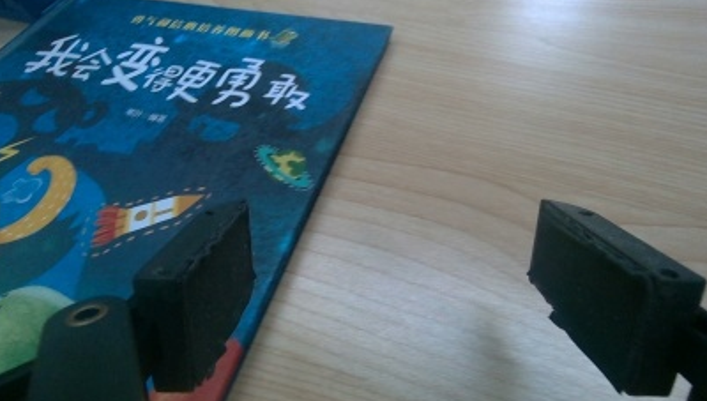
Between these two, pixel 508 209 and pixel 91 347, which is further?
pixel 508 209

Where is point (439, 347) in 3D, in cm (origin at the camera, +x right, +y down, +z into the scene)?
(2.7, 4.6, 12.1)

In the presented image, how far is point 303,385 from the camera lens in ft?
0.389

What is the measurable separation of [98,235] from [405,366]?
0.399 ft

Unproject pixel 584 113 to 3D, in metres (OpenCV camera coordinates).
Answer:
(0.102, -0.038, 0.168)

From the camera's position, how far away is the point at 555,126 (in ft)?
0.543

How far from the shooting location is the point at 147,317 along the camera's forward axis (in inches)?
2.44

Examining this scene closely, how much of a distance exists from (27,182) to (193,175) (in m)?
0.074

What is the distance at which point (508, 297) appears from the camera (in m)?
0.128

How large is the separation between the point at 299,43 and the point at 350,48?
0.028m

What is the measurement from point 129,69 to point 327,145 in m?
0.124

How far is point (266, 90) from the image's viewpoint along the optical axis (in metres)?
0.181

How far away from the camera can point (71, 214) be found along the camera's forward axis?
15.2cm

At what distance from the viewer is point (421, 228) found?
0.145m

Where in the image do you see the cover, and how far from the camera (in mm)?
(161, 121), 177 mm

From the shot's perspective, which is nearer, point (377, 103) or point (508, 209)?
point (508, 209)

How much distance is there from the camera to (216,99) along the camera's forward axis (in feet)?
0.595

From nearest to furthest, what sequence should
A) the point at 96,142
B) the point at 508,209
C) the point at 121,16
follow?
the point at 508,209 < the point at 96,142 < the point at 121,16
